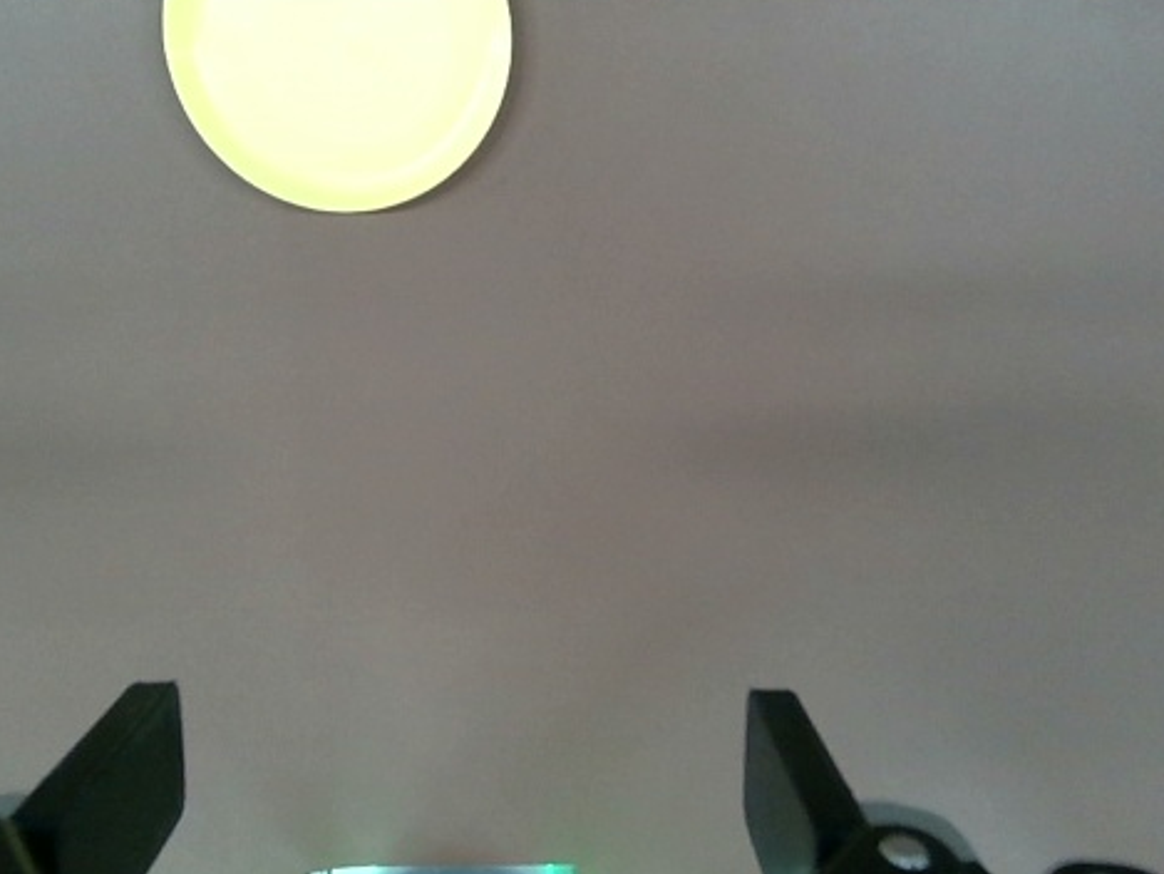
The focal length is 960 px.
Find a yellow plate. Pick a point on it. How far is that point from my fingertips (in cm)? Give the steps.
Where the fingertips would meet: pixel (474, 713), depth ~ 16.4 cm
Yellow plate: pixel (338, 28), depth ~ 52.2 cm
Forward = object depth - fingertip depth = 52.2 - 16.4 = 35.8 cm
Right of the fingertips ~ -9.7 cm
Down from the fingertips ~ -24.2 cm
Distance = sqrt(forward**2 + right**2 + down**2) = sqrt(35.8**2 + (-9.7)**2 + (-24.2)**2) = 44.3 cm
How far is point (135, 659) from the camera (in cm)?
63.6
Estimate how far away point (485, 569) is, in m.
0.62
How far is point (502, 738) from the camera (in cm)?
66.2
